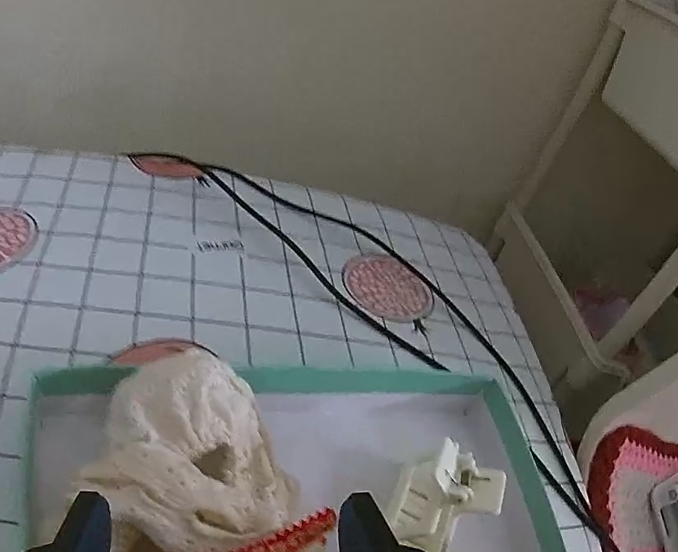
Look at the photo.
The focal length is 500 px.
- If you stretched a string from the spot at pixel <270, 493> straight to the spot at pixel <562, 521>, how long would it be?
- Close to 186 mm.
- Checking: how far is the spot at pixel <130, 182> from my camera right now?
- About 317 mm.
- What is the distance between the camera and the spot at pixel <506, 52>?
- Depth: 417 mm.
- At what distance from the camera does the spot at pixel <270, 493> appear?
- I'd estimate 175 mm.
- How far is the spot at pixel <130, 182> from the spot at pixel <506, 52>?
- 346 mm
- What depth does the camera see the spot at pixel <562, 521> at?
- The spot at pixel <562, 521> sits about 249 mm away.
